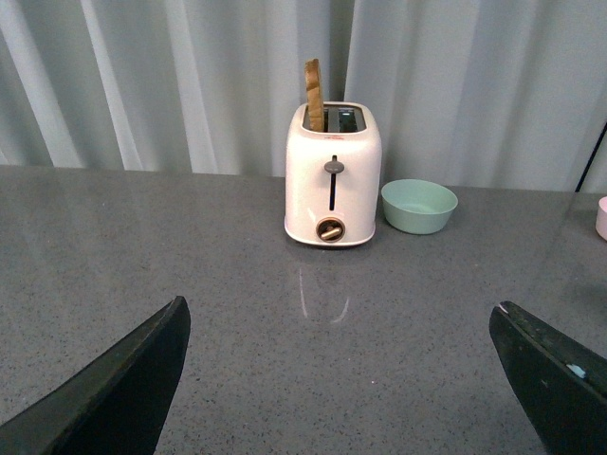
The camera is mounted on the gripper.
Estimate the distance from the camera to the spot at pixel (492, 172).
Depth: 733 mm.
What's the range from the camera to the spot at pixel (122, 67)?
The camera is 672 mm from the spot at pixel (122, 67).
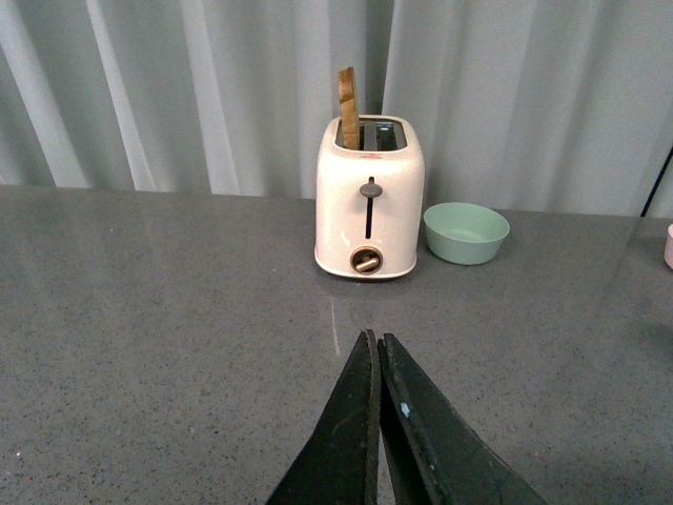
Estimate the distance from the camera to the spot at pixel (151, 317).
Depth: 485 mm.
What's the range from the camera to the spot at pixel (351, 445)?
The camera is 64 mm from the spot at pixel (351, 445).
